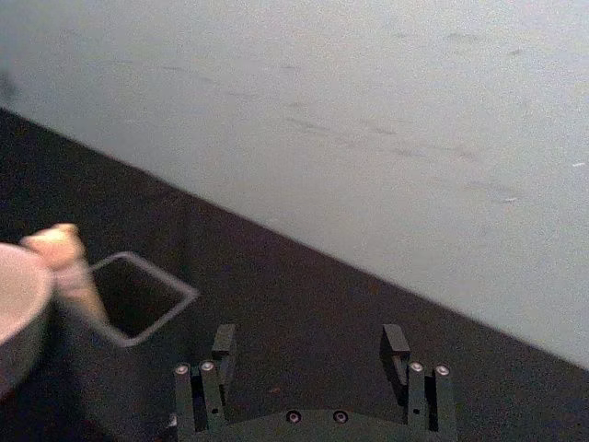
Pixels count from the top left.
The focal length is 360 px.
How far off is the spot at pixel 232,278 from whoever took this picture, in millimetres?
417 millimetres, roughly.
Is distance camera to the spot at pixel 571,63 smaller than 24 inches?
Yep
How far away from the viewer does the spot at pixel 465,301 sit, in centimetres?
The camera is 43.7 centimetres from the spot at pixel 465,301.
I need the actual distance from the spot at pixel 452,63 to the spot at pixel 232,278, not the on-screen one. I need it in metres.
0.321 metres
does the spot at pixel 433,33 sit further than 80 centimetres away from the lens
Nope
